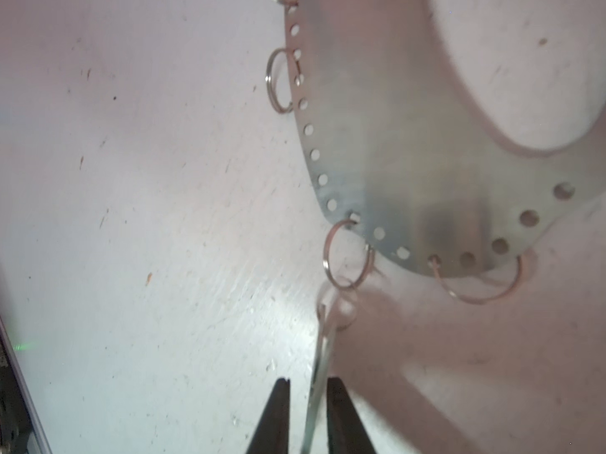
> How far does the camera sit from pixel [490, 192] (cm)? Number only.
8.6
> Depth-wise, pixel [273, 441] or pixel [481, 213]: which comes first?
pixel [273, 441]
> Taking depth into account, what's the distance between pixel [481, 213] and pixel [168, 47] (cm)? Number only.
18.7
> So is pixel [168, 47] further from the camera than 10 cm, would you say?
yes
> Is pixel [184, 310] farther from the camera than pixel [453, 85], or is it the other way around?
pixel [184, 310]
